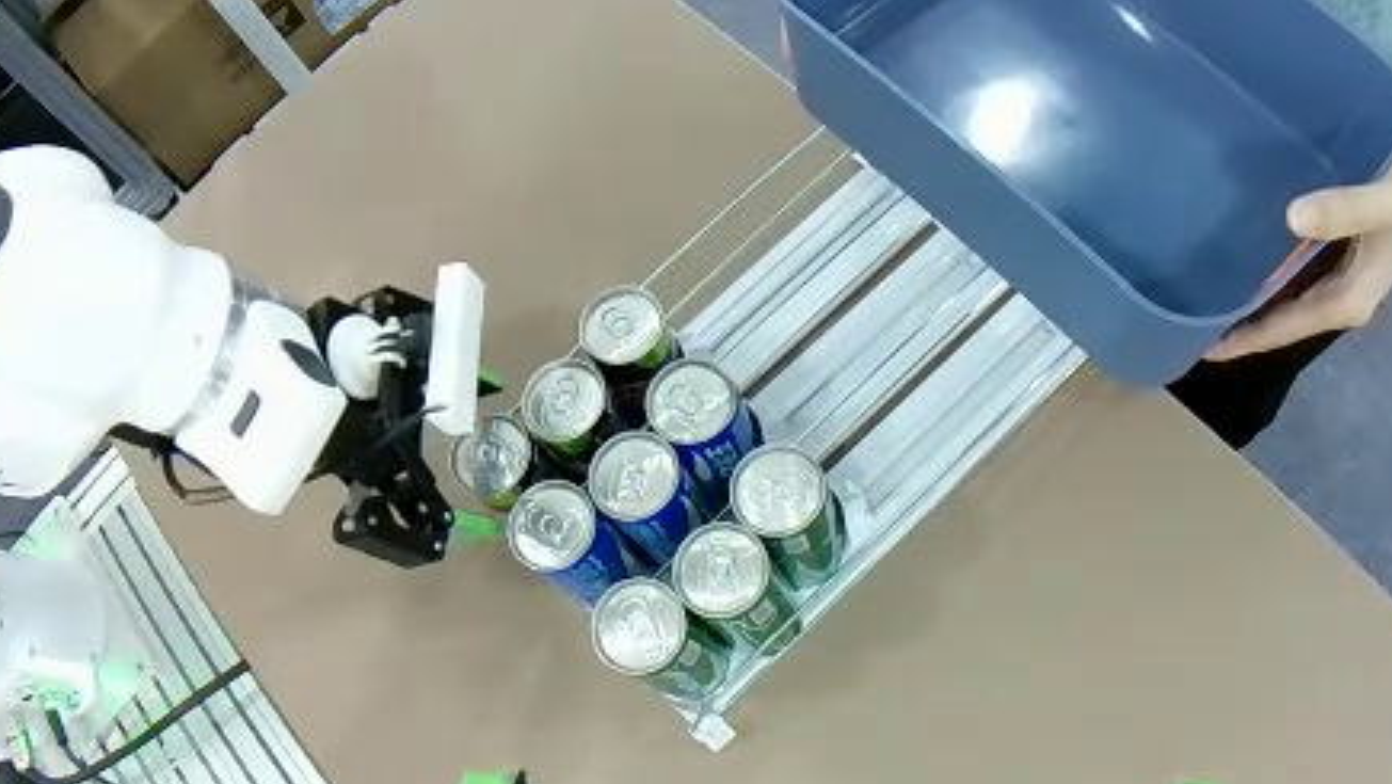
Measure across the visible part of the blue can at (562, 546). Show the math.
True size ≈ 4.7 cm
Edge pixels: (534, 570), (599, 517)
Apparent size = √((599 − 534)² + (570 − 517)²) = 84 px
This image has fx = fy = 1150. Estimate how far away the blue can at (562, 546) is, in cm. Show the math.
Distance = focal length × true size ÷ apparent size = 1150 × 4.7 ÷ 84 = 64.3 cm
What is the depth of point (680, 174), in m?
0.841
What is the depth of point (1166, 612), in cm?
71.0
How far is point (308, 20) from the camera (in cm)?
190.2
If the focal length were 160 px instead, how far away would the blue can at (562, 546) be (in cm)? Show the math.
Distance = focal length × true size ÷ apparent size = 160 × 4.7 ÷ 84 = 9.0 cm
